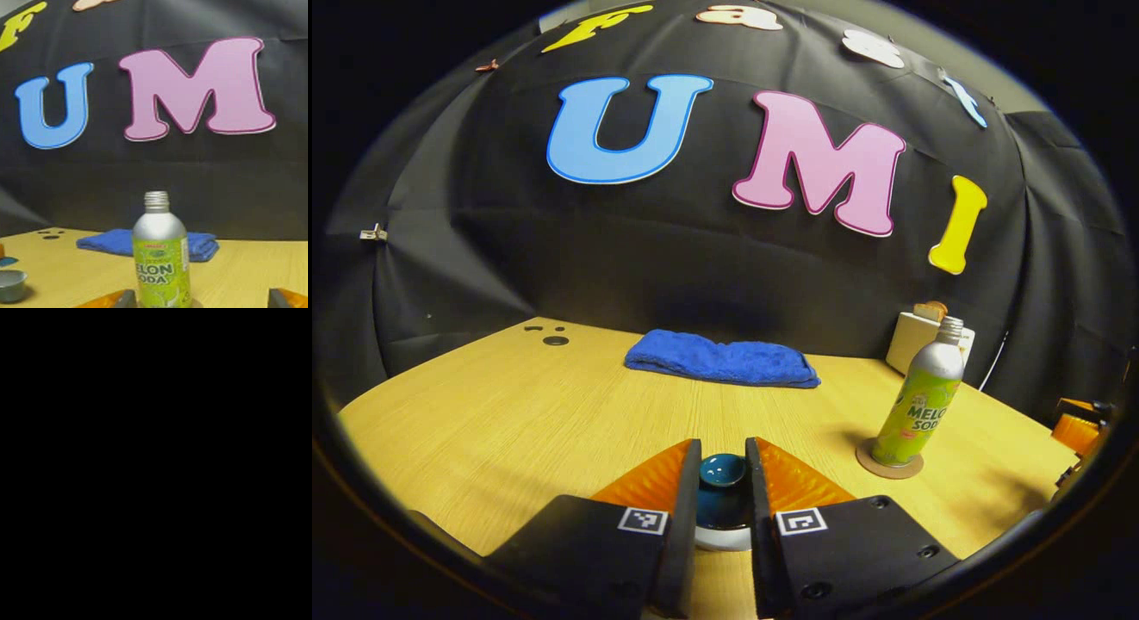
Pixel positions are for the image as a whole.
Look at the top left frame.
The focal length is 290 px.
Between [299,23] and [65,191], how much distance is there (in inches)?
31.10

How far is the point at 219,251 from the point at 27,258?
39.4 cm

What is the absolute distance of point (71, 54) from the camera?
2.472ft

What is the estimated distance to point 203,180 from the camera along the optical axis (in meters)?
0.626

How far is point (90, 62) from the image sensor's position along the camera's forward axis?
0.732 meters

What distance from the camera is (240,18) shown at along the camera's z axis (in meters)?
0.581

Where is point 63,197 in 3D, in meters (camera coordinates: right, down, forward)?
(-0.264, 0.132, 0.767)

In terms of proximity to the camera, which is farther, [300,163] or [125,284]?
[300,163]

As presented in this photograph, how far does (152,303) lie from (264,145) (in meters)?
0.449

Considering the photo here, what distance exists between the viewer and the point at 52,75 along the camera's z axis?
2.431 ft

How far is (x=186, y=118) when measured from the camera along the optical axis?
632 millimetres

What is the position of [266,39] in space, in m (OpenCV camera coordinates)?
(0.244, -0.315, 0.561)

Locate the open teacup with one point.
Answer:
[4,286]

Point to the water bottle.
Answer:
(162, 255)

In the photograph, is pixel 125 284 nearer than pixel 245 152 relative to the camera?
Yes

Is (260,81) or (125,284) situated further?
(260,81)

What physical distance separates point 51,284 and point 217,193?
0.416 m

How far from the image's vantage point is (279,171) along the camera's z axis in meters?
0.560

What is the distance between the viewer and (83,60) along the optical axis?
740 millimetres
